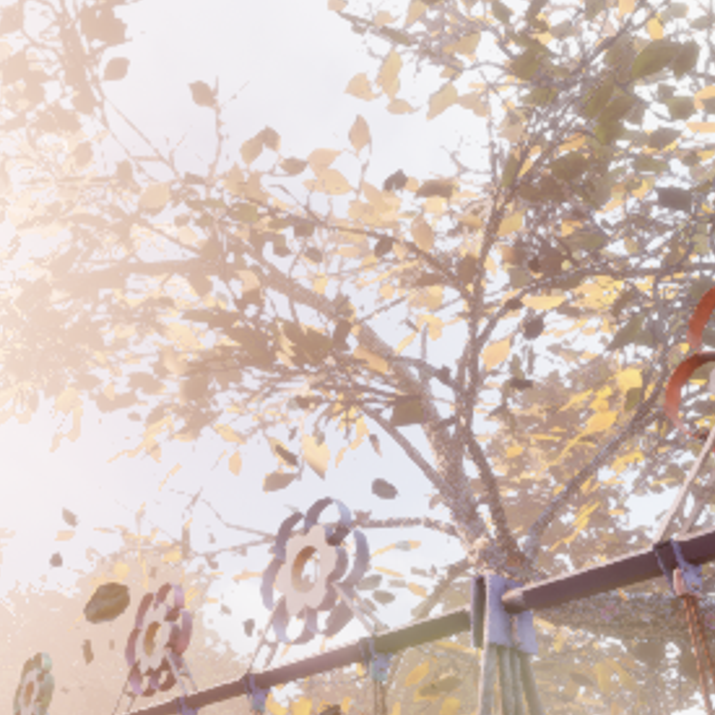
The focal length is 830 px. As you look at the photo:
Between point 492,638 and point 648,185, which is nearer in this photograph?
point 492,638

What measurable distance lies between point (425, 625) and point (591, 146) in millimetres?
19872

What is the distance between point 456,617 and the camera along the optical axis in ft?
16.7

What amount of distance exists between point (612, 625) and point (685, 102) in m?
9.16

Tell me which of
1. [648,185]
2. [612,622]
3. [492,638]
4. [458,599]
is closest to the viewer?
[492,638]

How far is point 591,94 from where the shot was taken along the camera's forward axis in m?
15.1

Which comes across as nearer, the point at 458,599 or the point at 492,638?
the point at 492,638

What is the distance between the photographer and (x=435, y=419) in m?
23.6

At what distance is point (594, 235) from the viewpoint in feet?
56.8

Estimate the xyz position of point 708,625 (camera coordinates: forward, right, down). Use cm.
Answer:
(1639, 633, 513)

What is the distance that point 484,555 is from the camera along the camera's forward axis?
781 inches

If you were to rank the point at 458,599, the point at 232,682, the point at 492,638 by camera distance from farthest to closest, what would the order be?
the point at 458,599 → the point at 232,682 → the point at 492,638

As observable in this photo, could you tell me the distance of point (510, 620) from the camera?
15.9 feet

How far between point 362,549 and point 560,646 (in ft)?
73.0

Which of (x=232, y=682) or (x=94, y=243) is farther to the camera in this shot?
(x=94, y=243)

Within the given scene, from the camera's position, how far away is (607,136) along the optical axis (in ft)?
52.5

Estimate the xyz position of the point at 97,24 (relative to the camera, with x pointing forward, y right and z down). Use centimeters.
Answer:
(1900, -576, -695)

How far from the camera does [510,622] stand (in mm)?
4855

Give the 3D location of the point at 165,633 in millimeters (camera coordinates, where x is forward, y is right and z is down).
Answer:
(7721, -1882, 2736)

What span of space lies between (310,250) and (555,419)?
32.8 metres

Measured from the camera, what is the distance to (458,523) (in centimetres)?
2127

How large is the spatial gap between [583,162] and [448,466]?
9.08 m

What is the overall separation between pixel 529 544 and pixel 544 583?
15.5 m
